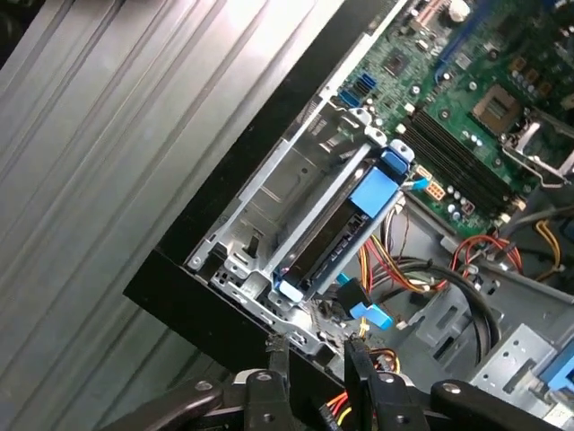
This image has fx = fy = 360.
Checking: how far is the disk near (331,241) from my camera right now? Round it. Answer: ~0.23 m.
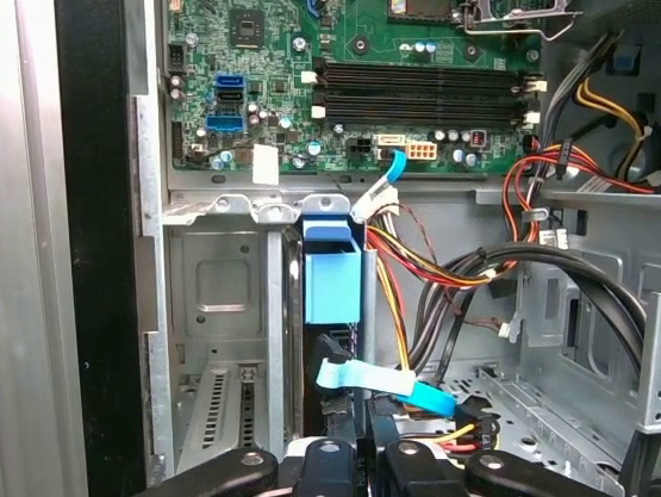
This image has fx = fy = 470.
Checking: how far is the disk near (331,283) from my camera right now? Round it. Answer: ~0.18 m.
